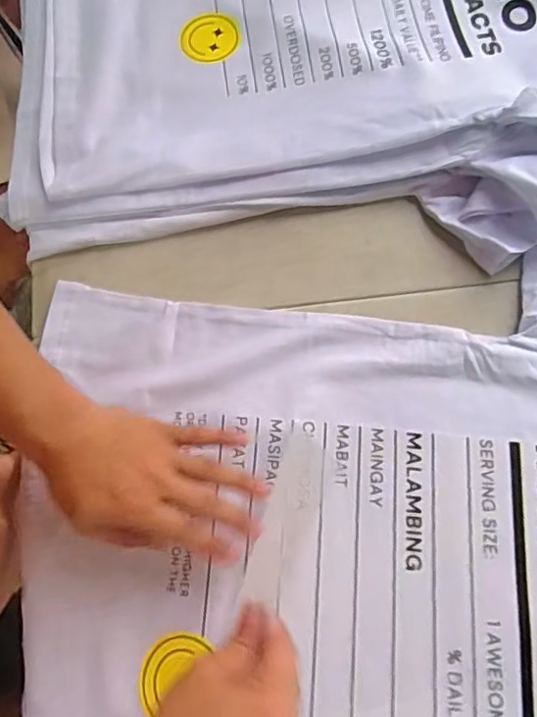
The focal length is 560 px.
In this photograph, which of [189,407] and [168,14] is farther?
[168,14]

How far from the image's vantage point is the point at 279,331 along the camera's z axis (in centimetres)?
51.1

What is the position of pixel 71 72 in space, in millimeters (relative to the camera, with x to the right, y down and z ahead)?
(-208, -300, 542)

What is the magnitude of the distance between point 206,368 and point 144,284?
102 millimetres

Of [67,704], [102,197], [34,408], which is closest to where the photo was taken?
[34,408]

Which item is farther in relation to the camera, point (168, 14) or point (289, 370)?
point (168, 14)

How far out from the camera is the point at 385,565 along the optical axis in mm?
483

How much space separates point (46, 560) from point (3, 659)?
0.880m

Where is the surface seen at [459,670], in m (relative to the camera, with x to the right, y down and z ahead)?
(0.146, 0.235, 0.471)

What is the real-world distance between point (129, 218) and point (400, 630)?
1.384ft

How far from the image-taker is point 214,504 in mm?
439

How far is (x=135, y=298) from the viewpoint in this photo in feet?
1.687

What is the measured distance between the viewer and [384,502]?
1.609 feet

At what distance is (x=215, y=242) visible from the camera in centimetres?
52.7

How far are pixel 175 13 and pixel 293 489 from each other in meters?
0.508

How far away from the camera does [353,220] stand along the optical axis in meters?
0.536

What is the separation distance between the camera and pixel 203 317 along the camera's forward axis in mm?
512

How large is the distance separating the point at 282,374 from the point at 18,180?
0.319 m

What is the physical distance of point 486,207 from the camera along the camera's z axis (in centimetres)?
51.7

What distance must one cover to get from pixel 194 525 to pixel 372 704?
0.198 metres

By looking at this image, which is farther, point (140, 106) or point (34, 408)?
point (140, 106)

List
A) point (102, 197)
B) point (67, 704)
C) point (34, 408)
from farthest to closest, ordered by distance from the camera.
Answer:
point (102, 197) → point (67, 704) → point (34, 408)

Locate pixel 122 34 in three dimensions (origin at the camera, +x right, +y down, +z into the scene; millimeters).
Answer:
(-158, -348, 554)
